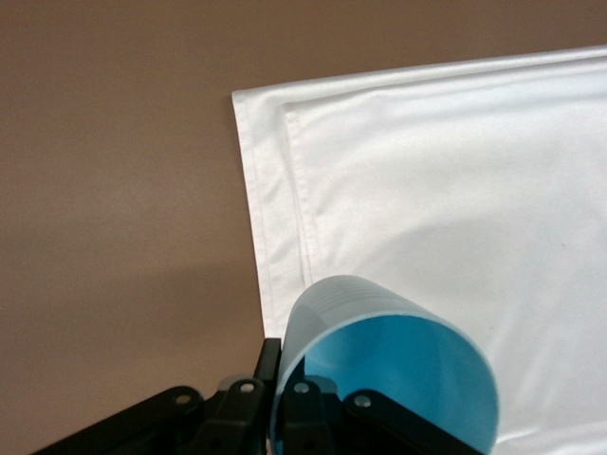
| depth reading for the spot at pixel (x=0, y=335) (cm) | 33.7 |
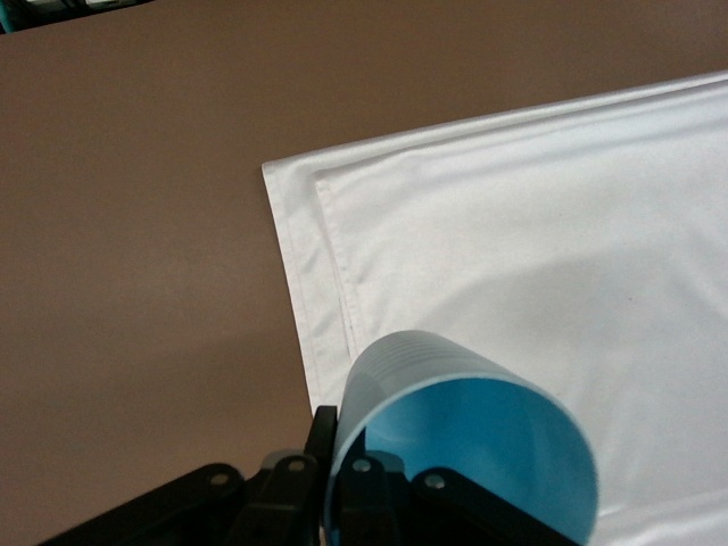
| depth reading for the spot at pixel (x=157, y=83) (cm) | 37.2 |
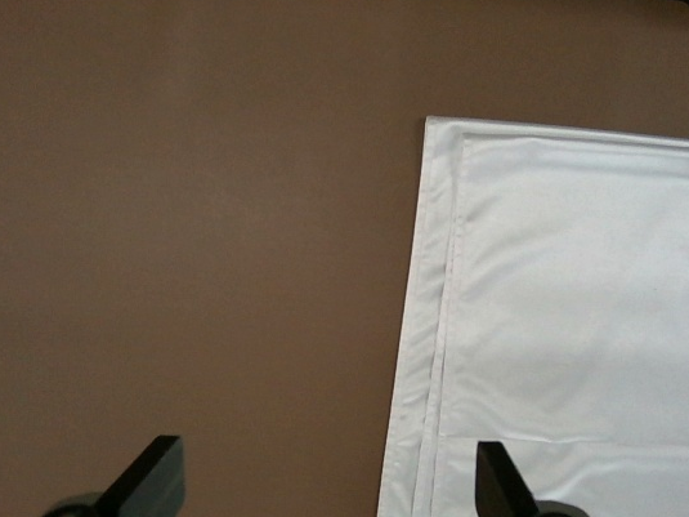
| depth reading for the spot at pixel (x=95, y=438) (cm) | 60.8 |
